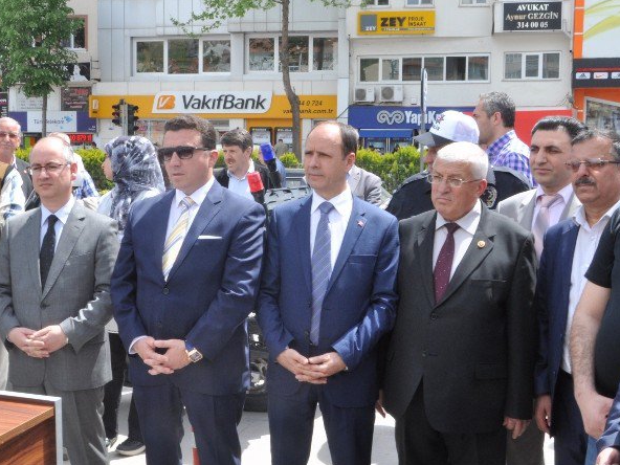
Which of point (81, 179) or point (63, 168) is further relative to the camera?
point (81, 179)

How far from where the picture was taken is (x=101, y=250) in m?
4.16

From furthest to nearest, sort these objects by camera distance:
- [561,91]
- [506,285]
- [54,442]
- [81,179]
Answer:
[561,91] → [81,179] → [506,285] → [54,442]

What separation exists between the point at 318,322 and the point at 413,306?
1.45 feet

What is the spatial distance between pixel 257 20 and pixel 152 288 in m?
28.2

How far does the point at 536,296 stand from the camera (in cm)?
371

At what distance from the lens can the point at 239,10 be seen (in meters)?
26.9

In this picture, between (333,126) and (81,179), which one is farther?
(81,179)

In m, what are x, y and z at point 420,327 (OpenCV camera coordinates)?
(0.49, 0.43, 3.65)

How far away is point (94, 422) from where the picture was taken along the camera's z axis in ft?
13.4

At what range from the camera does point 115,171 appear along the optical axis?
518cm

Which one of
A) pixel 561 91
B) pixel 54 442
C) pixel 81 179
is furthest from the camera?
pixel 561 91

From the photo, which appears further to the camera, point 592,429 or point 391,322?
point 391,322

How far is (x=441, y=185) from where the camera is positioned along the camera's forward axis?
367 cm

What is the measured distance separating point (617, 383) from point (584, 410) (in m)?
0.16

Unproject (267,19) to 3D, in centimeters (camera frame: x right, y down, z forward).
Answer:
(-163, -813, 3066)

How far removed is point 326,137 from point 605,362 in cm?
160

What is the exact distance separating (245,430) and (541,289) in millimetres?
2997

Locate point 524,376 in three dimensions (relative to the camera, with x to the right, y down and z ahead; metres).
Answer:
(0.93, 0.63, 3.58)

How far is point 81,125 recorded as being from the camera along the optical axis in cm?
3233

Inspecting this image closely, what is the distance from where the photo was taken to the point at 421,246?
3775 millimetres

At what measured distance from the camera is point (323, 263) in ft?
12.6

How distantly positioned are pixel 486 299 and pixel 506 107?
270 centimetres
